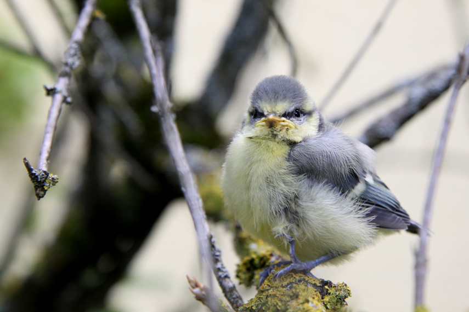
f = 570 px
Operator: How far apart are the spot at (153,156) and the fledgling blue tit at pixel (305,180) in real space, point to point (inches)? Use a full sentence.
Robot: Between the spot at (153,156) and the fledgling blue tit at pixel (305,180), the distance is 4.0 inches.
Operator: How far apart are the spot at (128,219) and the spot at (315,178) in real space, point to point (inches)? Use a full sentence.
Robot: Between the spot at (128,219) and the spot at (315,178), the distance is 4.5 inches.
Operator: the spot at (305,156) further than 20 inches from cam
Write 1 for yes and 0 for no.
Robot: 0
